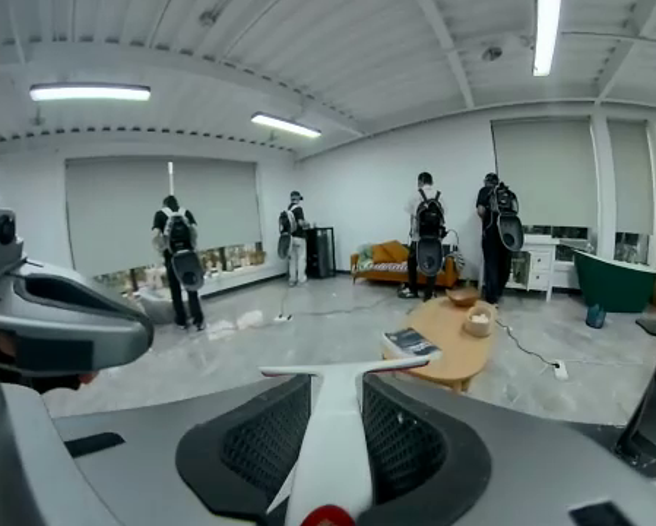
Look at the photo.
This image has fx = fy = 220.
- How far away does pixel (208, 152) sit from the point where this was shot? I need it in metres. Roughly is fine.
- About 3.47 metres from the camera.
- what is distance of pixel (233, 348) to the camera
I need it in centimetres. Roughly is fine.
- Looks like 193 centimetres.
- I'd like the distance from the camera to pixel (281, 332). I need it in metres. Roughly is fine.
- Close to 2.23 metres.
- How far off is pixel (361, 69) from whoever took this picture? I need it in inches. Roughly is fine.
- Pixel (361, 69) sits about 79 inches away.
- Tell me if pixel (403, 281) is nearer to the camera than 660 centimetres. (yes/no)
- Yes
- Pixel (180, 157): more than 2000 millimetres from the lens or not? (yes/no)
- Yes
